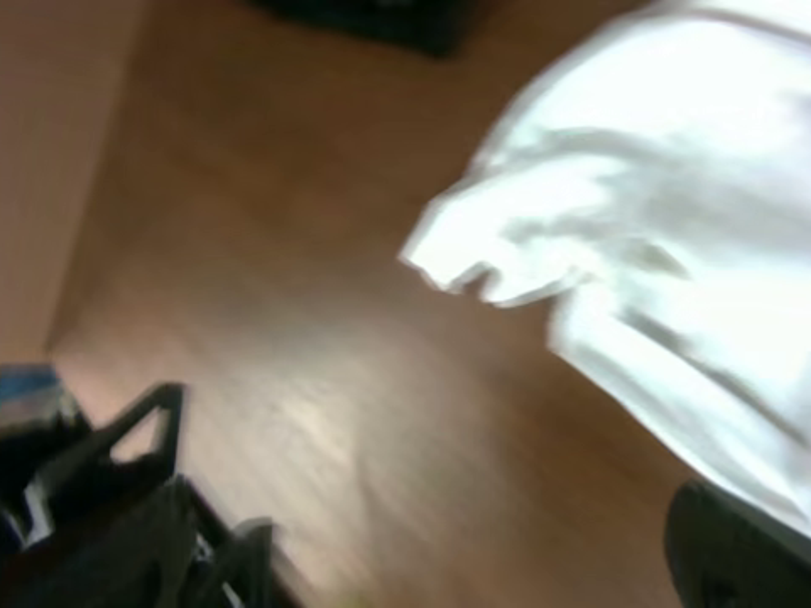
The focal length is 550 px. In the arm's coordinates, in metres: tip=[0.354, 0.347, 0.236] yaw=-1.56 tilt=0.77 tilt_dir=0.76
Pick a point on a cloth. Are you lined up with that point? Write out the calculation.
Cloth: at (717, 186)
Going straight down, the gripper lands at: (678, 407)
Gap right in the picture ≈ 0.025 m
Gap up in the picture ≈ 0.119 m
Picture right, in the arm's axes = (cos(yaw), sin(yaw)) = (cos(-1.56), sin(-1.56)) = (0.011, -1.000)
Picture up, in the arm's axes = (-sin(yaw), cos(yaw)) = (1.000, 0.011)
Move = gap right × picture right + gap up × picture up = 0.025 × (0.011, -1.000) + 0.119 × (1.000, 0.011) = (0.119, -0.024) m
New position = tip + move = (0.354, 0.347) + (0.119, -0.024) = (0.473, 0.323) m
Length of the move = √(0.119² + (-0.024)²) = 0.121 m
Lined up (within 0.02 m)? 0.121 ≥ 0.02, so no
